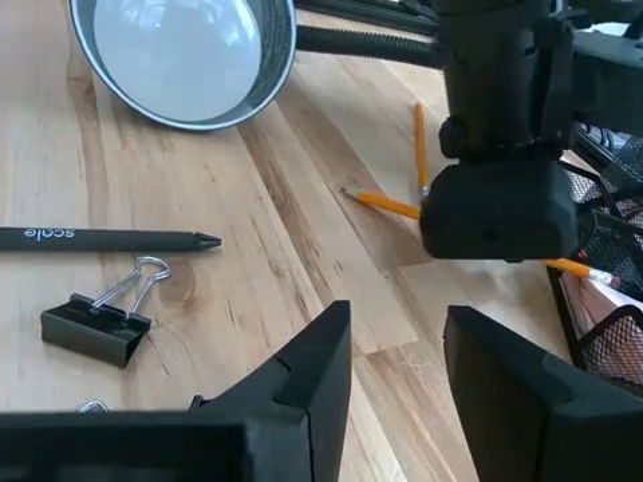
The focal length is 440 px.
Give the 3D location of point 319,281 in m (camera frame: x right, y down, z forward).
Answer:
(0.000, 0.022, 0.234)

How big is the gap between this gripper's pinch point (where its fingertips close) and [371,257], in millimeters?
152

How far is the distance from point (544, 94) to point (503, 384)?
174 mm

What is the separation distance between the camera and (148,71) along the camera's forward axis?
274 millimetres

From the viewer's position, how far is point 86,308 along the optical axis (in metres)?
0.18

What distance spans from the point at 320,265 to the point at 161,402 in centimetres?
10.7

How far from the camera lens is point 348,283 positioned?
0.24 m

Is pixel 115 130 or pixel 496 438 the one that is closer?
pixel 496 438

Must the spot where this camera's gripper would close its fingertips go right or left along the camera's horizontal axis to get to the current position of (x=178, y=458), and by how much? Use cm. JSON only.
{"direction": "left", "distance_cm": 3.2}

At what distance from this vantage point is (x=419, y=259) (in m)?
0.27

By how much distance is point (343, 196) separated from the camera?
0.30 meters

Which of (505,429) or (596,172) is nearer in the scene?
(505,429)

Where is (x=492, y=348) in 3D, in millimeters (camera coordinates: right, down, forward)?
(30, 19, 74)

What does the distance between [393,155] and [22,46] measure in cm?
27.6

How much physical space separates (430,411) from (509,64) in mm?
161

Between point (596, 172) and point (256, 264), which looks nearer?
point (256, 264)

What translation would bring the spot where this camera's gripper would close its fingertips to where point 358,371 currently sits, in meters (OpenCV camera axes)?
(-0.003, 0.042, 0.092)

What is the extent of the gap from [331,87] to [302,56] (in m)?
0.06

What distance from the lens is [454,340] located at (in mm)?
91

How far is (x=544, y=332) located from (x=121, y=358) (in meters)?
0.23

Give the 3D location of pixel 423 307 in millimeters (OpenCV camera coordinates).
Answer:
(58, 37, 242)

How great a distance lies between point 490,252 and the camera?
19.7 centimetres

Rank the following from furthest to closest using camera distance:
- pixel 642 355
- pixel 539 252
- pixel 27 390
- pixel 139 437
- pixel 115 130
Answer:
pixel 115 130 → pixel 642 355 → pixel 539 252 → pixel 27 390 → pixel 139 437

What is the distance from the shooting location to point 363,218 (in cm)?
28.5

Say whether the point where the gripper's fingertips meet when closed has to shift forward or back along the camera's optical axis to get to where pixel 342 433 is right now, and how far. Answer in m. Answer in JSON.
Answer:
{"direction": "back", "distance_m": 0.020}

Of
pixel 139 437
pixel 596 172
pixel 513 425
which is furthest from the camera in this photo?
pixel 596 172

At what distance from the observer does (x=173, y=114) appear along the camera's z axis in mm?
288
